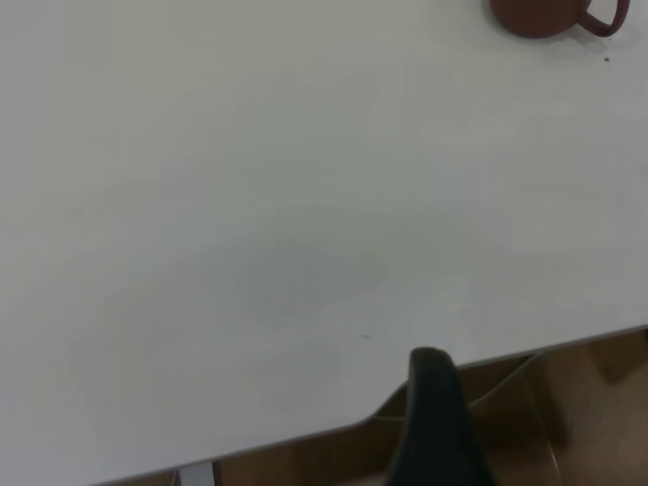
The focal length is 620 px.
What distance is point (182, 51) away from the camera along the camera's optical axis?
1.937 feet

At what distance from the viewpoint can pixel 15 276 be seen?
0.502 meters

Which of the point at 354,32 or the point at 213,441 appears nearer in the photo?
the point at 213,441

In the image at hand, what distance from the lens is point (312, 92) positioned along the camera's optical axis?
568 millimetres

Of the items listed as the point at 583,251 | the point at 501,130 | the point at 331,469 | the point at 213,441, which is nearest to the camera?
the point at 213,441

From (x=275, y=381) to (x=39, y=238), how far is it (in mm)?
232

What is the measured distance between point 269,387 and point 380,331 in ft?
0.305

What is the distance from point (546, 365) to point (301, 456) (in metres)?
0.606

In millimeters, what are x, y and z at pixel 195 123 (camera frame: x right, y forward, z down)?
(-121, 557, -114)

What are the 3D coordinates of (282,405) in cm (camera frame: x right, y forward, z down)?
(-3.5, 45.5, 11.4)

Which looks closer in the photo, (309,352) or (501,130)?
(309,352)

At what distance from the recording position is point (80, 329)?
483mm

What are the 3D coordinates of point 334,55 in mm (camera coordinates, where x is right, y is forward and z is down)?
(3, 584, -184)

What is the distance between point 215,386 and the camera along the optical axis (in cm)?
46.2

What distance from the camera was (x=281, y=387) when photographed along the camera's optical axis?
46.0 centimetres

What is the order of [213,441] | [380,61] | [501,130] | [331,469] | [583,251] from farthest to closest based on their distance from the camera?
[331,469], [380,61], [501,130], [583,251], [213,441]

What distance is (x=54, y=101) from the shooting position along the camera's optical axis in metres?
0.571

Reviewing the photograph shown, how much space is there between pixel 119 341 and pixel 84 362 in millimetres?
29

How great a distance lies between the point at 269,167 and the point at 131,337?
181 millimetres

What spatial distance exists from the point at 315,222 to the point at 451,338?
0.145 m

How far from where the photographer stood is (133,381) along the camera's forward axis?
466mm

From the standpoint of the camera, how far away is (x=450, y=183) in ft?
1.723

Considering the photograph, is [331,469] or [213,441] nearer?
[213,441]
